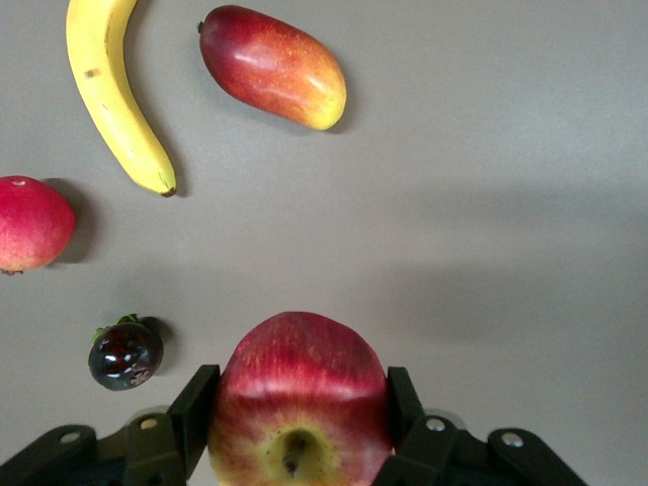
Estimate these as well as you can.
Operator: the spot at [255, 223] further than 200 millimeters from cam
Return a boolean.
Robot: true
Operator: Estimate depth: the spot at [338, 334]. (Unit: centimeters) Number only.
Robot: 15.5
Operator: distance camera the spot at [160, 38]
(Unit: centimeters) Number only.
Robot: 33.1
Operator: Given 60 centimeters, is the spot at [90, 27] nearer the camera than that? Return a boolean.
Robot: true
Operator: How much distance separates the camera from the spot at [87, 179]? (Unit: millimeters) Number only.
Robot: 360
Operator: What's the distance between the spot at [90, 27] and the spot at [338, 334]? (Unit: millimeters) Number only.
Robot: 312
